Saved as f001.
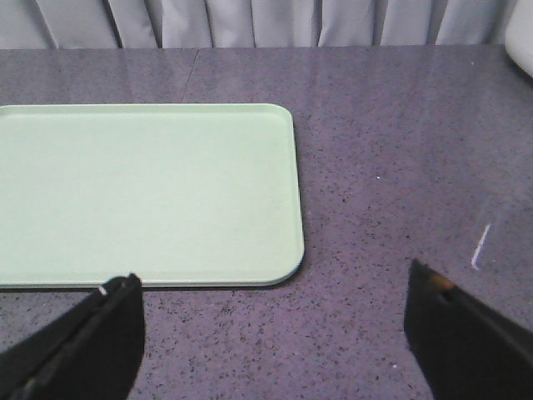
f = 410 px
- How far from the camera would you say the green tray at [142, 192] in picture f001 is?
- 15.7 inches
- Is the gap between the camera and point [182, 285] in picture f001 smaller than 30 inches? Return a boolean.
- True
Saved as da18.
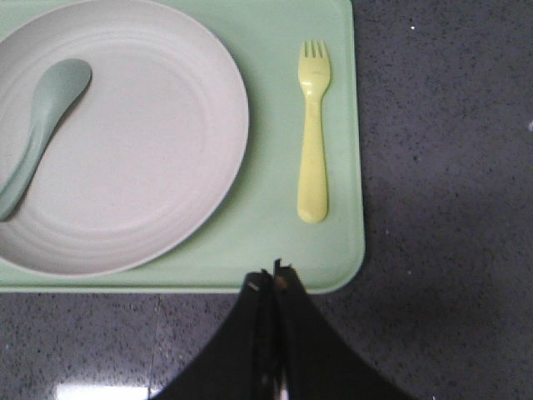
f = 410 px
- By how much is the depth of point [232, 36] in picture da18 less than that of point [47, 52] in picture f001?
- 12.4 inches
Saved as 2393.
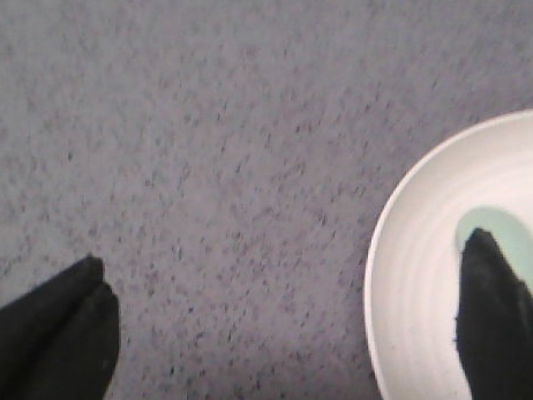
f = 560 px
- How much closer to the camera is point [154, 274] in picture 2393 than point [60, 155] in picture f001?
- 6.5 inches
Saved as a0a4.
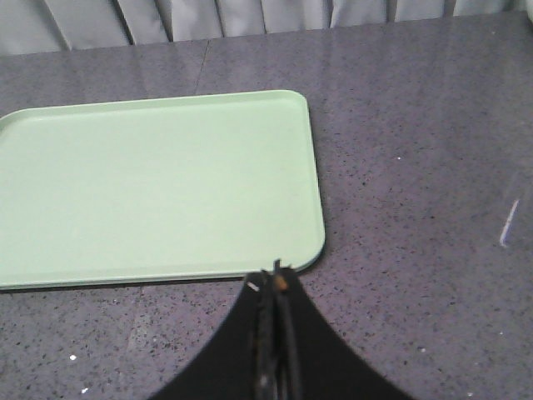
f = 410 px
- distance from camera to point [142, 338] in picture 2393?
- 10.3 inches
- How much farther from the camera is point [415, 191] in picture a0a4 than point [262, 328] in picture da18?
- 11.3 inches
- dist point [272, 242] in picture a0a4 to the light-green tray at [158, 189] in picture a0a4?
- 5.2 inches
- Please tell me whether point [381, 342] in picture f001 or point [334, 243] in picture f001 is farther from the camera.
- Point [334, 243] in picture f001
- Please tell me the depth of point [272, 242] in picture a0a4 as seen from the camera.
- 13.3 inches
